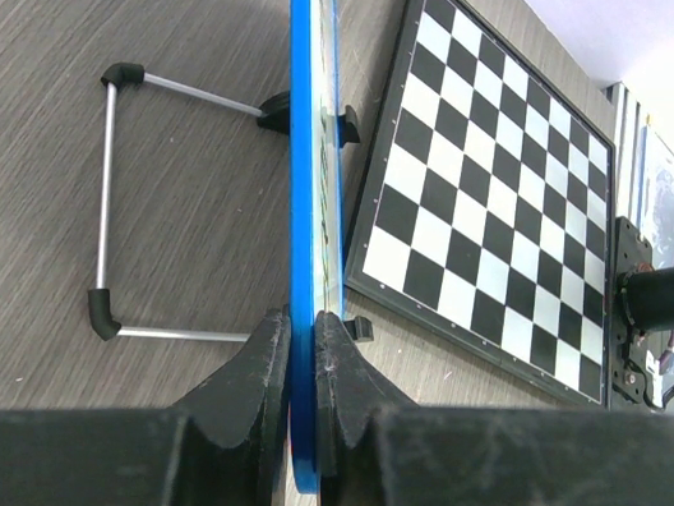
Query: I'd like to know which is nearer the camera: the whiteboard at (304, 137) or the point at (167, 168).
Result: whiteboard at (304, 137)
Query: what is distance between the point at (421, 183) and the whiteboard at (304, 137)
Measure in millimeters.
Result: 288
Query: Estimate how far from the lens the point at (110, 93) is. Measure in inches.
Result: 11.9
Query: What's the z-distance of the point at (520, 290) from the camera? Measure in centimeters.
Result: 46.7
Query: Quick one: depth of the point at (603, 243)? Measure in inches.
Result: 22.7
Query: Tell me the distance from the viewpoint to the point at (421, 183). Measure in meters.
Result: 0.423
